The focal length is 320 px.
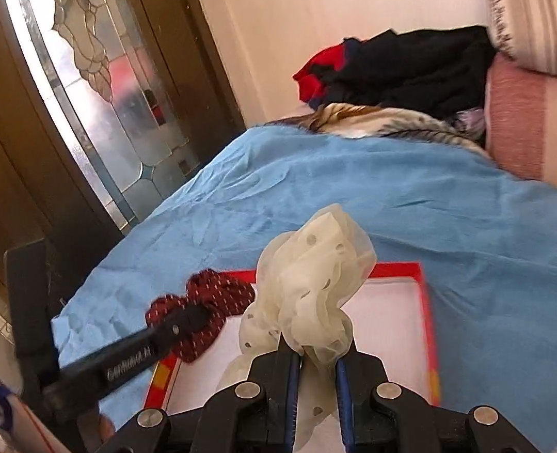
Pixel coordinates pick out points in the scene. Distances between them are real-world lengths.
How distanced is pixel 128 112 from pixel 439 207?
86.6 cm

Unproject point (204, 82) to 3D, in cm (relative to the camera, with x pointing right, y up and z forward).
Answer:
(-26.3, 49.6, 99.5)

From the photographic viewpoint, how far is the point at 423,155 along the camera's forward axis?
0.460 metres

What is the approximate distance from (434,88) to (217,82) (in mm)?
766

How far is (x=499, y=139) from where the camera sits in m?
0.425

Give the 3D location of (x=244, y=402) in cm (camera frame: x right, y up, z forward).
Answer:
(-0.9, -4.3, 6.9)

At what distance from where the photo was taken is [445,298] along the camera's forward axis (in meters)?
0.286

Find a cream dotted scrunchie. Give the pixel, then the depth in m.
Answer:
(313, 293), 0.105 m

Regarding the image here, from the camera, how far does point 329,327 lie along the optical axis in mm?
98

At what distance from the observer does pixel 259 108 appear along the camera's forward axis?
1.159m

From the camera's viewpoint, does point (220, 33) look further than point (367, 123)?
Yes

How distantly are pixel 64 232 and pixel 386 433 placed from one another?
0.933 meters

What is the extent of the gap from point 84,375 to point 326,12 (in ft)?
3.089

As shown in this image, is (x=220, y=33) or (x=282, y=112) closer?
(x=220, y=33)

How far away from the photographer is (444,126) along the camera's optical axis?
0.479 m

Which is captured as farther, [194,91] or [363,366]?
[194,91]

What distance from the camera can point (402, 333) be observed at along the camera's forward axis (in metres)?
0.268

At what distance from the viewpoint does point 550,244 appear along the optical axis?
0.277 meters
